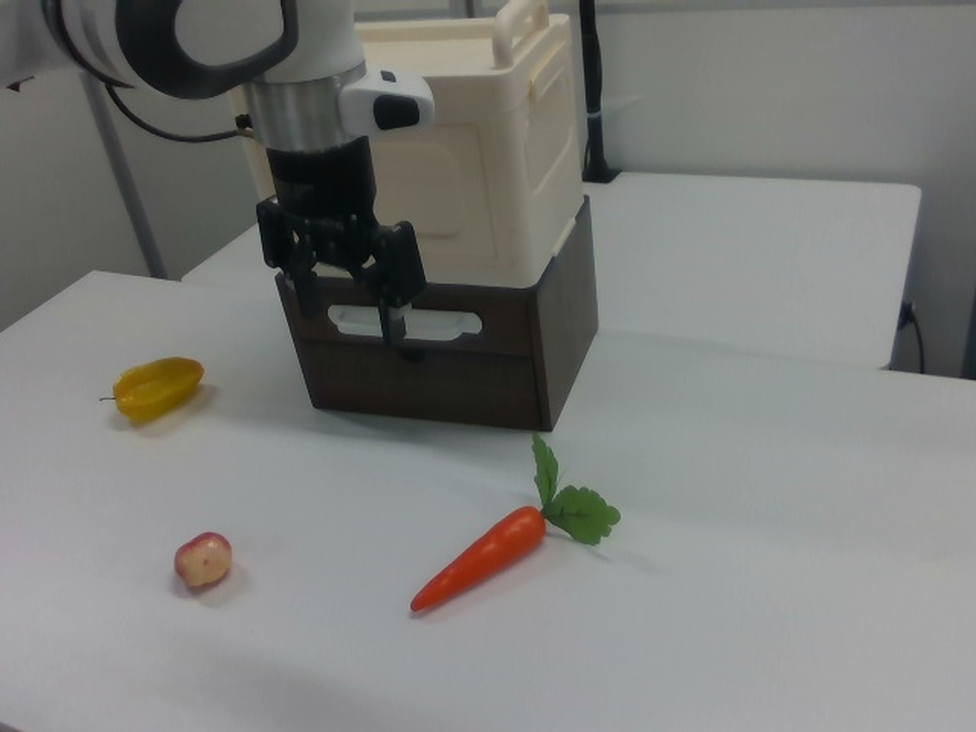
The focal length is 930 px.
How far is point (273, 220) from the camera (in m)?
0.747
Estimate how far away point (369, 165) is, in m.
0.691
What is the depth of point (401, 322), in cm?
73.6
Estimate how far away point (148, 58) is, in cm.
53.8
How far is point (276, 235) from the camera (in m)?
0.757
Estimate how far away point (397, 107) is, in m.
0.651
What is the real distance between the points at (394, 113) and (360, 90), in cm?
2.9
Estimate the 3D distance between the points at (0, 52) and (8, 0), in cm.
3.2
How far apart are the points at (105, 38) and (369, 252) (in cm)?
24.5
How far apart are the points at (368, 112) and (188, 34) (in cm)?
14.4
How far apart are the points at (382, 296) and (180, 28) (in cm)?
25.0
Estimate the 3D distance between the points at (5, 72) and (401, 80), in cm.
25.7
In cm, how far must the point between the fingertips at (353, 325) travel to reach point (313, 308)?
4.3
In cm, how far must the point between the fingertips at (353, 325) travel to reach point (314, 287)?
4.9
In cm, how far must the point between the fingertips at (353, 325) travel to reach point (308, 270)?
6.0
